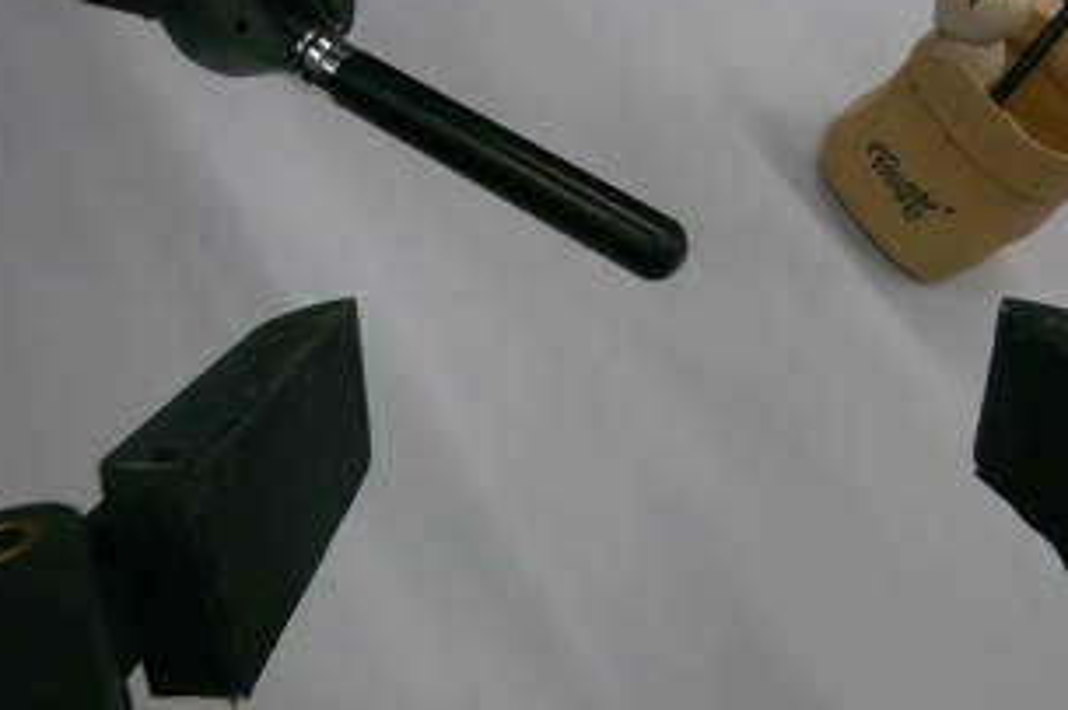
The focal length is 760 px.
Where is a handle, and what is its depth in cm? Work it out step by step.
Pixel: (453, 134)
Edge pixels: (303, 52), (680, 261)
Size in pixels = √((680 - 303)² + (261 - 52)²) = 431 px
True size ≈ 8.3 cm
Depth = focal length · true size / size in pixels = 760 · 8.3 / 431 = 14.6 cm
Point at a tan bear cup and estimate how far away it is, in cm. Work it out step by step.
Pixel: (954, 173)
Edge pixels: (912, 56), (1041, 221)
Size in pixels = √((1041 - 912)² + (221 - 56)²) = 209 px
True size ≈ 7.1 cm
Depth = focal length · true size / size in pixels = 760 · 7.1 / 209 = 25.8 cm
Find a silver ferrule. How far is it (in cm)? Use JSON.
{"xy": [323, 50], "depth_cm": 14.7}
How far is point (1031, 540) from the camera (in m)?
0.251
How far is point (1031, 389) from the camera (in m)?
0.090
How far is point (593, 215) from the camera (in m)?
0.134
